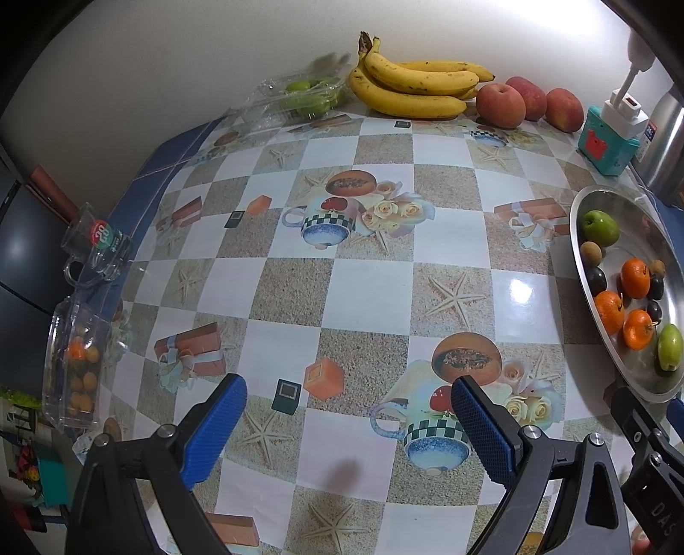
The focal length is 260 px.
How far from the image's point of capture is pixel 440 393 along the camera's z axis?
0.542 ft

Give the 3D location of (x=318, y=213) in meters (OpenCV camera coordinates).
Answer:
(-0.027, -0.085, 0.247)

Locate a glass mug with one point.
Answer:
[96,245]

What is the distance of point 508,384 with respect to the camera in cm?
15.7

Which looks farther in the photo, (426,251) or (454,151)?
(454,151)

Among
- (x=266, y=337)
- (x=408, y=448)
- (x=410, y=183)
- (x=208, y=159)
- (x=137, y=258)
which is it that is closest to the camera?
(x=408, y=448)

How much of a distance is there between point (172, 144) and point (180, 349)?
0.55 meters

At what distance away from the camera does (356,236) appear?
22.9 centimetres

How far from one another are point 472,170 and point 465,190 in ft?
0.12

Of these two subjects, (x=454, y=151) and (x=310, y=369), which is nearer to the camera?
(x=310, y=369)

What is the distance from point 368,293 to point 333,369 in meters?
0.07

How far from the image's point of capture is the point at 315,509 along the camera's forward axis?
0.15 meters

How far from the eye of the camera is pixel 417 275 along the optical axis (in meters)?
0.20

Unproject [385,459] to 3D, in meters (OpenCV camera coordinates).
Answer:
(0.026, 0.108, 0.154)

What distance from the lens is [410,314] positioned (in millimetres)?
192

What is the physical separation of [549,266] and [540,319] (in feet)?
0.18

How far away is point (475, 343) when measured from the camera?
174 mm

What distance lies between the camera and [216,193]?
0.30 m
